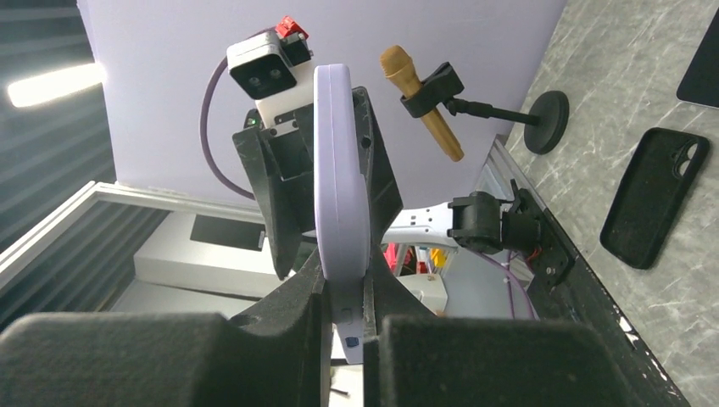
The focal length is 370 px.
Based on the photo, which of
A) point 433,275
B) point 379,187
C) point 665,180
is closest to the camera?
point 379,187

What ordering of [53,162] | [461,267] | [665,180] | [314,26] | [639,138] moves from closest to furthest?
[665,180] → [639,138] → [314,26] → [461,267] → [53,162]

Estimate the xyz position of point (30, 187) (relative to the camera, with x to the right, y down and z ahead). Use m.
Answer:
(-1.969, -0.082, 2.137)

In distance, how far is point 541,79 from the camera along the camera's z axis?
27.03 inches

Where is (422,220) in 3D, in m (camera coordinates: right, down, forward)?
(0.092, 0.030, 0.603)

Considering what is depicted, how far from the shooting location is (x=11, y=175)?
200.5cm

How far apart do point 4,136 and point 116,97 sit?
180.1 cm

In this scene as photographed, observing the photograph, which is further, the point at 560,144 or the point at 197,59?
the point at 197,59

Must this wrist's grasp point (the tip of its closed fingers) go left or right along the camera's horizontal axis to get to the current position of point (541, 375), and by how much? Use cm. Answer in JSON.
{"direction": "right", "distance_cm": 2.1}

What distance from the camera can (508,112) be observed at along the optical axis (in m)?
0.62

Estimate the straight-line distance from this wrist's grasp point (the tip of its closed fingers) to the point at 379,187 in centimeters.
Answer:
13.9

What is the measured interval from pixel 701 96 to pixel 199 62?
2.596 ft

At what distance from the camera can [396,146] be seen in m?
0.84

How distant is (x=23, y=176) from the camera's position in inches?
81.73

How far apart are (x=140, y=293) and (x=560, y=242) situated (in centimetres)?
369.2

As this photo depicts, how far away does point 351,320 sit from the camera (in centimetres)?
11.6

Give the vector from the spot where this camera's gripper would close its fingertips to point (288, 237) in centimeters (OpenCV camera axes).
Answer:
(-5.2, 0.8, 12.3)

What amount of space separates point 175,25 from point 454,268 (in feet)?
2.73

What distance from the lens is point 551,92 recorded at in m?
0.62

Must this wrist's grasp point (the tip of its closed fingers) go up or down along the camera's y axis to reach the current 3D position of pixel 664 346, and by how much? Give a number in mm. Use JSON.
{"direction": "down", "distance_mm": 127}

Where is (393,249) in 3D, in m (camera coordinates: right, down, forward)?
(0.118, 0.204, 1.567)

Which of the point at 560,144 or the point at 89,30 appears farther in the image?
the point at 89,30

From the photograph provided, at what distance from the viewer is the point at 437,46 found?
0.72m

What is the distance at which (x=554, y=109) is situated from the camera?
23.73 inches

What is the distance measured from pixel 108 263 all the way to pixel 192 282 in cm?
69.2

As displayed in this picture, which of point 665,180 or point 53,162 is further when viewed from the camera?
point 53,162

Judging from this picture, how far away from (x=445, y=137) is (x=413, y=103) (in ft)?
0.29
